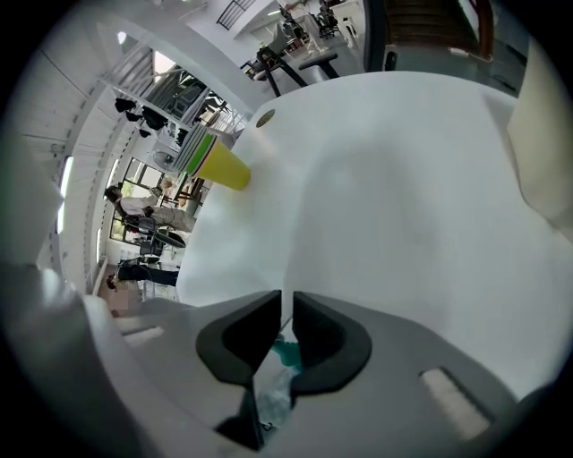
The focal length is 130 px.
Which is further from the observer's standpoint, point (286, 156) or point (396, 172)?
point (286, 156)

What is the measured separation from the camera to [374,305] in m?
0.083

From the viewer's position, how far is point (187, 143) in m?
0.126

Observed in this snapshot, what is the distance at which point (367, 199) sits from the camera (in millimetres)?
108

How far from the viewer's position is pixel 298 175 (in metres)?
0.161

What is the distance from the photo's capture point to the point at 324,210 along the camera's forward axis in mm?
129

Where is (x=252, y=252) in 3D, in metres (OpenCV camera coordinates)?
(-0.049, 0.034, 0.170)

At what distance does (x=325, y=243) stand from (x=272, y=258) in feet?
0.205

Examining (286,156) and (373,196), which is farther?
(286,156)

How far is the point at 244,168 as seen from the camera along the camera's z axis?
8.19 inches

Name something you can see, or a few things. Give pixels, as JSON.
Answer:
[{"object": "teal zipper", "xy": [286, 351]}]

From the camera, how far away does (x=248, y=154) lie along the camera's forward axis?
0.253 m

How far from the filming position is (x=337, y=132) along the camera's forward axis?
14.5 centimetres

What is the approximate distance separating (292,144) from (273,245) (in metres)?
0.150

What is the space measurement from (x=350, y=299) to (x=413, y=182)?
11.0 cm

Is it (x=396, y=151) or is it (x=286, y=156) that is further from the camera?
(x=286, y=156)

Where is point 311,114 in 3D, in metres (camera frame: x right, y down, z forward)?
(0.034, -0.180, 0.181)

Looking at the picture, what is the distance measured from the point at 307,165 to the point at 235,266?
0.165 m
